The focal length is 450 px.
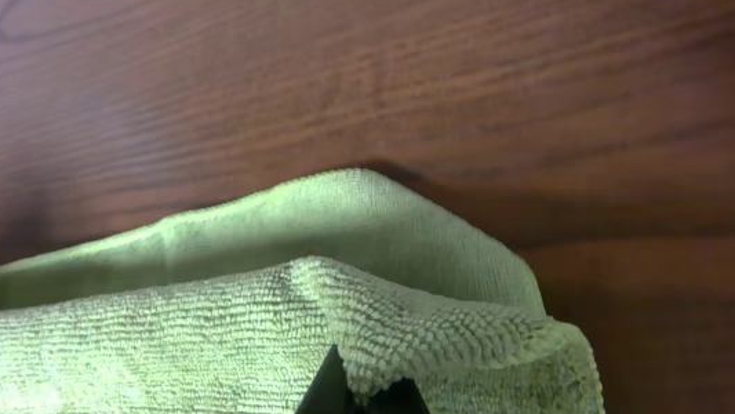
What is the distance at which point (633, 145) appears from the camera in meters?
0.139

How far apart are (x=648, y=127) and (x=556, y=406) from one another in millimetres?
89

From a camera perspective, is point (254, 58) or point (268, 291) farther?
point (254, 58)

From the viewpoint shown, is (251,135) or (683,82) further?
(251,135)

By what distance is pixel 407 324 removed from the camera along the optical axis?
0.088 meters

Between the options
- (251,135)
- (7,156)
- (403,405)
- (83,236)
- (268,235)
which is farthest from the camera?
(7,156)

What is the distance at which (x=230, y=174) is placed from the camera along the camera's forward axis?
0.669 feet

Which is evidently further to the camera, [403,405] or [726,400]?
[726,400]

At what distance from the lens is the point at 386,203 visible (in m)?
0.152

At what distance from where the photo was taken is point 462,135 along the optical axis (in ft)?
0.536

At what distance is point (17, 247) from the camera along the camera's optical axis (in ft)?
0.839

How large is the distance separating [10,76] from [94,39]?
0.295 ft

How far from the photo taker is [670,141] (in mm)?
135

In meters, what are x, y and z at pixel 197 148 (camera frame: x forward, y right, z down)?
(0.218, -0.083, -0.029)

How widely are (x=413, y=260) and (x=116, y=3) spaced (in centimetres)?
27.7

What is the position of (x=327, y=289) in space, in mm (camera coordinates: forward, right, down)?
(117, -10, 21)

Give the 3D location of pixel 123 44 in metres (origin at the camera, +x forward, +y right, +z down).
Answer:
(0.273, -0.151, -0.100)

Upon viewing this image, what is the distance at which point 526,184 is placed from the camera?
14.9 centimetres

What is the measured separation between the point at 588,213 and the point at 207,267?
0.142 meters

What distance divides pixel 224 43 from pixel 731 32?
0.213 m

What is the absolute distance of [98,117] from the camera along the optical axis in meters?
0.261

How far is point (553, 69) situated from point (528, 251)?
0.215 ft

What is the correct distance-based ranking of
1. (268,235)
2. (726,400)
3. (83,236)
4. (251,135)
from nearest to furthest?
1. (726,400)
2. (268,235)
3. (251,135)
4. (83,236)
